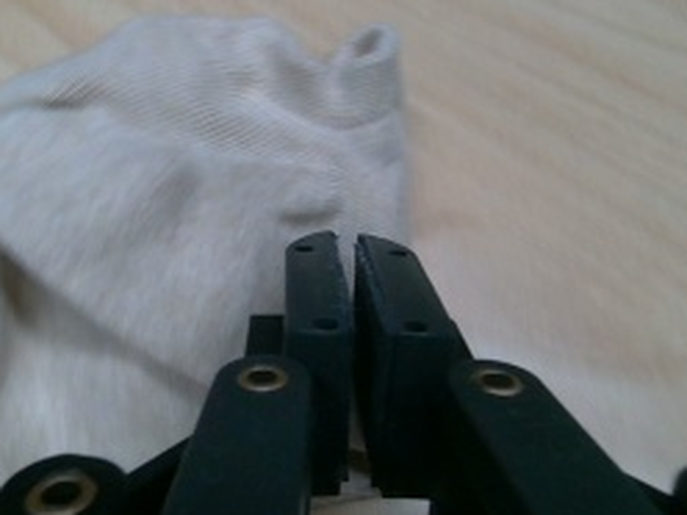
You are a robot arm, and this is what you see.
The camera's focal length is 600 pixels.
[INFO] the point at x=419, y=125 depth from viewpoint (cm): 14
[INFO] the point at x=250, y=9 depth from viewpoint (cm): 15
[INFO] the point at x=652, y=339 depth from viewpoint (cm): 12
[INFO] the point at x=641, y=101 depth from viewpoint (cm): 16
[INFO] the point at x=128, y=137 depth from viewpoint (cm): 11
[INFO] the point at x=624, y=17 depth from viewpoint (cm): 17
